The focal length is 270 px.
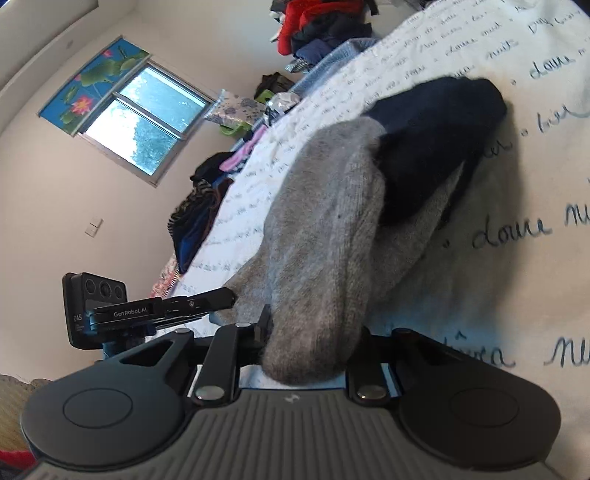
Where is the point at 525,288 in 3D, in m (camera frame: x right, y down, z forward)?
(0.112, 0.020, 0.097)

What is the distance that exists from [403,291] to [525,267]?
0.078 metres

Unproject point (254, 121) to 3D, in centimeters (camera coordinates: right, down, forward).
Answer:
(-34.9, -115.2, 232.8)

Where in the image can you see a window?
(144,122)

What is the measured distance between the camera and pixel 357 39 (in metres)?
0.787

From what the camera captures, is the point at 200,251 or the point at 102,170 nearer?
the point at 200,251

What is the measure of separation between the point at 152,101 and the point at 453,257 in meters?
3.019

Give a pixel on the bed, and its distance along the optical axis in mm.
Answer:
(516,258), 107 mm

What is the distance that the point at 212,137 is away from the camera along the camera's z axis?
8.340 feet

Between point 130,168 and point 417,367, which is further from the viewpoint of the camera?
point 130,168

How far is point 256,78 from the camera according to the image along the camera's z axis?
2.729m

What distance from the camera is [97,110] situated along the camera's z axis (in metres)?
1.905

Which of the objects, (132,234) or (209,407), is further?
(132,234)

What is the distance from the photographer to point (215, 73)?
2585mm

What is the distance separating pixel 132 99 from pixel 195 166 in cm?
104.3

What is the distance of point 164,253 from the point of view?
223.8 cm

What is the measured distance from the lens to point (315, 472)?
0.035 metres

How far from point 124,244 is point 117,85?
5.359ft

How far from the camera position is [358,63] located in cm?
51.8
